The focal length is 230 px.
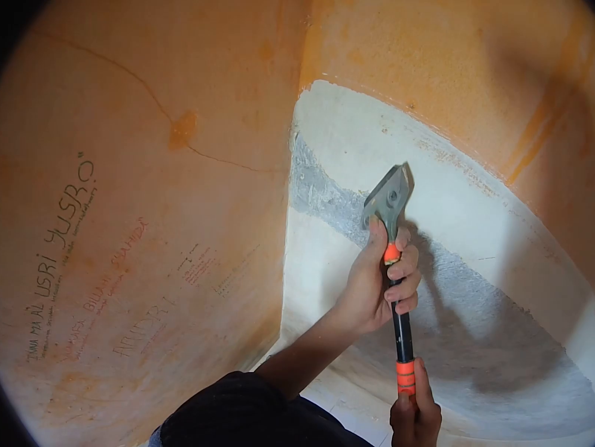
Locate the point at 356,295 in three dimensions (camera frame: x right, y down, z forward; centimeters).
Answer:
(6.1, 7.5, 22.5)

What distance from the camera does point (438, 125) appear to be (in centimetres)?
16.4

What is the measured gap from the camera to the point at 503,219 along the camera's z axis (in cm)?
16.4

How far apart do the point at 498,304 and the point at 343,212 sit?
28.3 centimetres

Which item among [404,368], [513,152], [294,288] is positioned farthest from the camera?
[294,288]

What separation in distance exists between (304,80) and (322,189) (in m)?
0.159

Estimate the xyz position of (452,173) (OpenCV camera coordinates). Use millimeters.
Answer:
(150, -51, 182)

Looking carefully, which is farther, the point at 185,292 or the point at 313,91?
the point at 185,292

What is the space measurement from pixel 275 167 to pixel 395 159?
0.159m

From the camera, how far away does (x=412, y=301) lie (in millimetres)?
210

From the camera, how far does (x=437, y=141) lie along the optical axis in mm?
175

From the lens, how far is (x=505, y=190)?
0.483 feet

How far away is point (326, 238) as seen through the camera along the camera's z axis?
412mm

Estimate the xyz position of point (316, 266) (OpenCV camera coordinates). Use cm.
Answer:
(4.4, 10.0, 52.6)

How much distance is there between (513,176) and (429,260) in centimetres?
17.0

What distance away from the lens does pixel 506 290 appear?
0.200m

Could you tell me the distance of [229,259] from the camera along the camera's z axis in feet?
1.198

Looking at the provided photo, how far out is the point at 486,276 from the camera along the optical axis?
21.6 centimetres

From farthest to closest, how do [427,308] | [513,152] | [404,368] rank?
[427,308]
[404,368]
[513,152]

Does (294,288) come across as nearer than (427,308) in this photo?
No

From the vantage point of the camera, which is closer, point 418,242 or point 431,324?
point 418,242

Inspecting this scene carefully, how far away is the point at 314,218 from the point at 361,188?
13.1 centimetres

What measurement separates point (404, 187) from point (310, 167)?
0.148 metres
